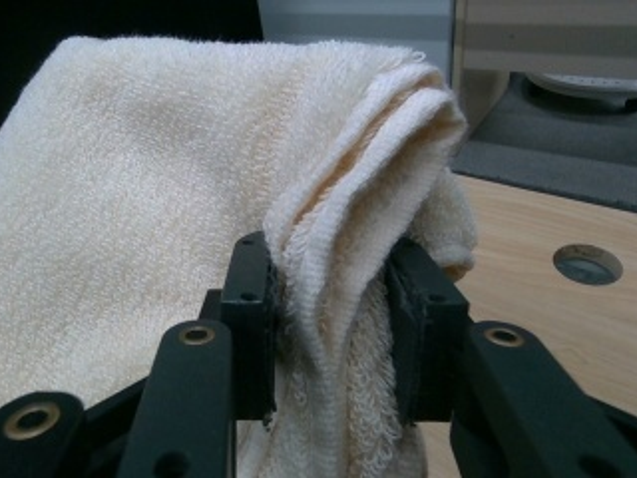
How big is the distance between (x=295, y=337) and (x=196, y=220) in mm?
36

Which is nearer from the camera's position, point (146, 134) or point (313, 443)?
point (313, 443)

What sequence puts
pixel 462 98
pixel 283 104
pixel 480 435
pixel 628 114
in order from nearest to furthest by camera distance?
pixel 480 435 < pixel 283 104 < pixel 462 98 < pixel 628 114

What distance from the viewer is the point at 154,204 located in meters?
0.10

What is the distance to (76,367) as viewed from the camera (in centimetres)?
9.3

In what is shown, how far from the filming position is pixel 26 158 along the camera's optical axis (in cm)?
11.7

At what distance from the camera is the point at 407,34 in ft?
4.46

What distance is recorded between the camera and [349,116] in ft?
0.27

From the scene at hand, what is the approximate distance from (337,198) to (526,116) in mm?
1824

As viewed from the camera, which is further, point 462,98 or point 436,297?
point 462,98

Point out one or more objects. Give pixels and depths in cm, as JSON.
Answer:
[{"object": "towel", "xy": [343, 259], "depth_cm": 8.3}]

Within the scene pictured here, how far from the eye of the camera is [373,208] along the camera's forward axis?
85mm

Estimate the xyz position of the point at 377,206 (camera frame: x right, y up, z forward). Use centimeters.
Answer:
(1.1, 0.6, 8.5)

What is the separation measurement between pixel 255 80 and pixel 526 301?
1.081 ft

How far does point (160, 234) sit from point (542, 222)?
1.344 feet

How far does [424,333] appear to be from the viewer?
75 mm

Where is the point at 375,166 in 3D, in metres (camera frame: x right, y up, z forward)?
(0.010, 0.013, 0.078)

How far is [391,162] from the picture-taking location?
3.30 inches
